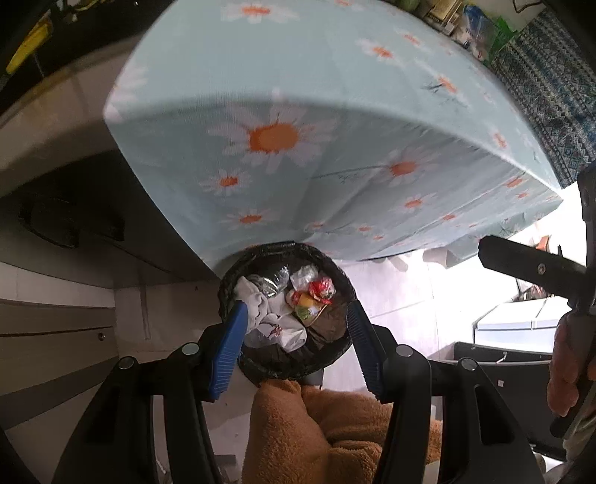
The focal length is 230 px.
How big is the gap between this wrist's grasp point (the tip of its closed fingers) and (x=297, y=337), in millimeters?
345

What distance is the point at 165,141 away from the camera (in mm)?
88

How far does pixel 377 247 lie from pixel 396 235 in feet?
0.250

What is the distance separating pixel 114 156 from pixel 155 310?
2.846ft

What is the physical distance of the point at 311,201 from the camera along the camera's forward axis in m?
0.209

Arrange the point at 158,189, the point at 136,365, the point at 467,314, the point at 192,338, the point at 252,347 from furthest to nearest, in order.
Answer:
the point at 467,314 > the point at 192,338 > the point at 252,347 > the point at 158,189 > the point at 136,365

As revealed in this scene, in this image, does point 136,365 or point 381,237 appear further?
point 381,237

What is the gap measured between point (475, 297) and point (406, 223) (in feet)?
4.597

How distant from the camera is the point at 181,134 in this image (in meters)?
0.087

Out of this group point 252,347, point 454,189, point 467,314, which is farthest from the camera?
point 467,314

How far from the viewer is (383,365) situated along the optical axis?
0.070m

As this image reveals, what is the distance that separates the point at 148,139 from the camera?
0.269 feet

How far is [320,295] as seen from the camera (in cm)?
42.8

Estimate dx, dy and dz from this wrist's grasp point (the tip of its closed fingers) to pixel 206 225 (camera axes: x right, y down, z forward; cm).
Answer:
(-8.9, -5.7, 8.0)

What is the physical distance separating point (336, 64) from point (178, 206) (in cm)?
14.3

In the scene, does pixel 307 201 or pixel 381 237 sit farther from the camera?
pixel 381 237

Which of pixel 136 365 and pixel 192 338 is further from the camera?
pixel 192 338

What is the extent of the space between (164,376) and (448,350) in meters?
1.465

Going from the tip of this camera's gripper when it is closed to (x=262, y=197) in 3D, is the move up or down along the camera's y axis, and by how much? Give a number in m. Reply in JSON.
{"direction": "up", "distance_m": 0.076}

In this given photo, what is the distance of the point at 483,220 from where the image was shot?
371 millimetres

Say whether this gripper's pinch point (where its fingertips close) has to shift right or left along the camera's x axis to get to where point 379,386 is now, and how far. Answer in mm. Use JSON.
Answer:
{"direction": "right", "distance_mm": 28}

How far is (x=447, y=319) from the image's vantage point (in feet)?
3.581

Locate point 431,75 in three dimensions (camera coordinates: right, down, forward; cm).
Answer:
(11.4, -14.9, 13.0)

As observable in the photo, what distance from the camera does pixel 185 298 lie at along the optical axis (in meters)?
0.804

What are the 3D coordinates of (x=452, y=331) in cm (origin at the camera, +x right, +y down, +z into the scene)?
(90.7, 48.9, 108.4)

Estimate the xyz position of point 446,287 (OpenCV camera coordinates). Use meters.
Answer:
(0.861, 0.229, 1.136)

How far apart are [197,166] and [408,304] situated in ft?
3.828
